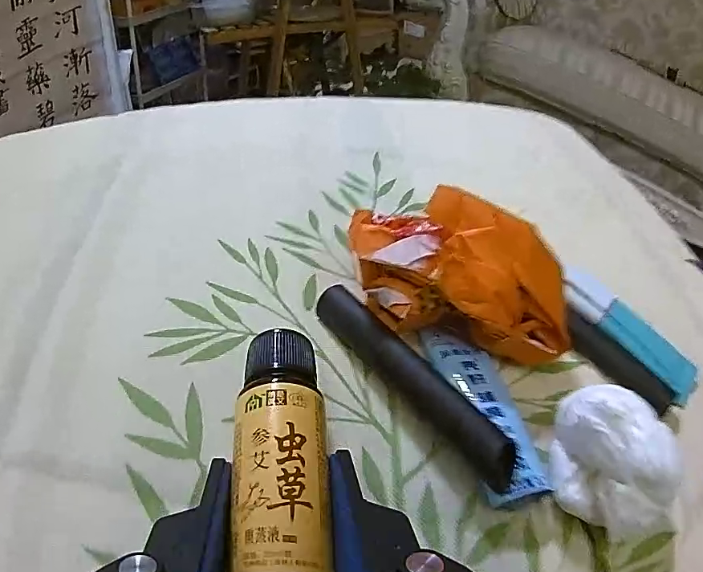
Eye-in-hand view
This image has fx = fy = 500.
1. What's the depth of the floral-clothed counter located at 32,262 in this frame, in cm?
19.2 centimetres.
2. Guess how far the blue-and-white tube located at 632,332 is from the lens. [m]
0.176 metres.
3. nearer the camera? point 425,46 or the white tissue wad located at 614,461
The white tissue wad located at 614,461.
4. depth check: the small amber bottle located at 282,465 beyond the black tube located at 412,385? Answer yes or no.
No.
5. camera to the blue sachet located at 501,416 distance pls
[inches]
5.5 inches.
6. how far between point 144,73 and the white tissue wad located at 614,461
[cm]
148.9 centimetres.
